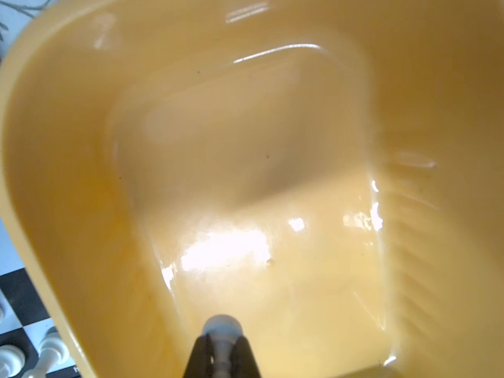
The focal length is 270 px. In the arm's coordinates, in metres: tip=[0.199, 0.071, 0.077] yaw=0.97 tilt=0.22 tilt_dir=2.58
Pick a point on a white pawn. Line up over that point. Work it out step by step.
White pawn: at (222, 325)
Going straight down, the gripper lands at: (222, 262)
Gap right in the picture ≈ 0.001 m
Gap up in the picture ≈ 0.008 m (measured in the arm's xy plane; from this camera angle, the point appears below the landing spot)
Picture right, in the arm's axes = (cos(yaw), sin(yaw)) = (cos(0.97), sin(0.97)) = (0.565, 0.825)
Picture up, in the arm's axes = (-sin(yaw), cos(yaw)) = (-0.825, 0.565)
Move = gap right × picture right + gap up × picture up = 0.001 × (0.565, 0.825) + 0.008 × (-0.825, 0.565) = (-0.006, 0.005) m
Target = tip + move = (0.199, 0.071) + (-0.006, 0.005) = (0.193, 0.076) m
Distance to move = √((-0.006)² + 0.005²) = 0.008 m
Lined up before the move (within 0.02 m)? 0.008 < 0.02, so yes
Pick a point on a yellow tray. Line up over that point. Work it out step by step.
Yellow tray: at (452, 215)
Going straight down, the gripper lands at: (222, 262)
Gap right in the picture ≈ 0.098 m
Gap up in the picture ≈ 0.038 m
Picture right, in the arm's axes = (cos(yaw), sin(yaw)) = (cos(0.97), sin(0.97)) = (0.565, 0.825)
Picture up, in the arm's axes = (-sin(yaw), cos(yaw)) = (-0.825, 0.565)
Move = gap right × picture right + gap up × picture up = 0.098 × (0.565, 0.825) + 0.038 × (-0.825, 0.565) = (0.024, 0.102) m
Target = tip + move = (0.199, 0.071) + (0.024, 0.102) = (0.223, 0.173) m
Distance to move = √(0.024² + 0.102²) = 0.105 m
Lined up before the move (within 0.02 m)? 0.105 ≥ 0.02, so no
